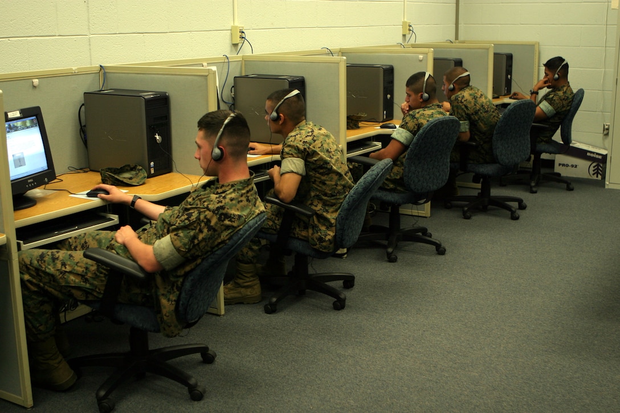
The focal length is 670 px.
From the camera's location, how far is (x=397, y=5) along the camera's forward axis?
545 centimetres

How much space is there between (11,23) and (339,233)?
1.64 meters

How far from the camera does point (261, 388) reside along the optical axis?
2367 millimetres

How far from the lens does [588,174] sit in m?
5.54

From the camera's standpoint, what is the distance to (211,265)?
202 cm

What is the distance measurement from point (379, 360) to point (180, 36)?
210 cm

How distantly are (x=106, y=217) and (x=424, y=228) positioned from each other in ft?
6.69

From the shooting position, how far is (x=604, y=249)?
384cm

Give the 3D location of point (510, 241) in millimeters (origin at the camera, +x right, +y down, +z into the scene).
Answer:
(1202, 212, 3994)

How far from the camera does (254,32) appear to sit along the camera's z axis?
4.11 m

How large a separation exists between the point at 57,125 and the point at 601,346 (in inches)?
97.4

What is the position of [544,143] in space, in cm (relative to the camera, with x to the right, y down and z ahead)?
(180, -48, 511)

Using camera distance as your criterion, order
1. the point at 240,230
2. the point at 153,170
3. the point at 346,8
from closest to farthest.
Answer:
the point at 240,230 < the point at 153,170 < the point at 346,8

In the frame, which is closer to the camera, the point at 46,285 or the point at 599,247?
the point at 46,285

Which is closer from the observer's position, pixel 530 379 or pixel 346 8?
pixel 530 379

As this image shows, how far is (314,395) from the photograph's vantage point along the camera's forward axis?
2318 millimetres

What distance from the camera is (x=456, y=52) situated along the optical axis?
502 centimetres

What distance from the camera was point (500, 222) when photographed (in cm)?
439

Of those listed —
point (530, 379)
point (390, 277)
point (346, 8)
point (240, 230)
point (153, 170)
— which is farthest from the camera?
point (346, 8)

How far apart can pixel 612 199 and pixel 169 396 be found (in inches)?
150

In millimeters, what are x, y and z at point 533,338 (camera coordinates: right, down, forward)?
(918, 544, 2740)

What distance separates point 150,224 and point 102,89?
106cm

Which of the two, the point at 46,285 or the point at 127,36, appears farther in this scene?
the point at 127,36
